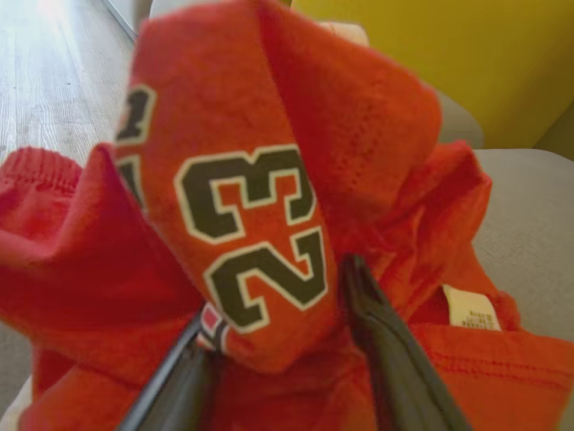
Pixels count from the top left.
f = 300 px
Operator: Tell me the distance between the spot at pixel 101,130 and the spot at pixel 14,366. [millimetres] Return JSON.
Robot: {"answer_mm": 644}
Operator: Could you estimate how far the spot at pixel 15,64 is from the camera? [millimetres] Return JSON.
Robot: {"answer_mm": 1006}
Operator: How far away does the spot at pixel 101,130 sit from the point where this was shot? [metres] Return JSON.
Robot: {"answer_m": 0.834}
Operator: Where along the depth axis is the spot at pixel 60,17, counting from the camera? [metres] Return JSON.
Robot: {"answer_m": 1.465}
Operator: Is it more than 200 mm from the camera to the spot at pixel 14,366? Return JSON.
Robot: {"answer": true}
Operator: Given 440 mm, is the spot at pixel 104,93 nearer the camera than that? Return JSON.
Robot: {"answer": false}
